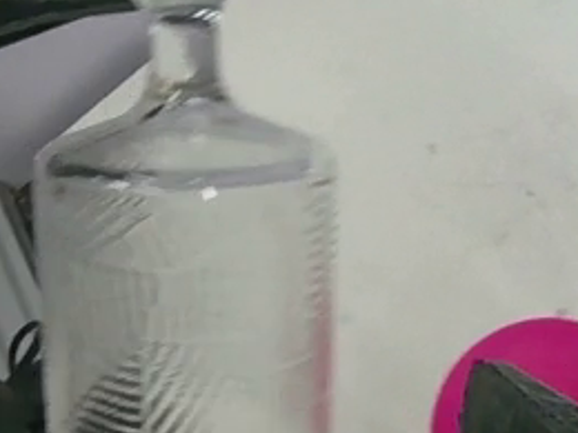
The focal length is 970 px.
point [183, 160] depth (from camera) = 18.9 centimetres
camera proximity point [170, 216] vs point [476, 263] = Point [170, 216]
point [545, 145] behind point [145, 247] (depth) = 39.6 centimetres
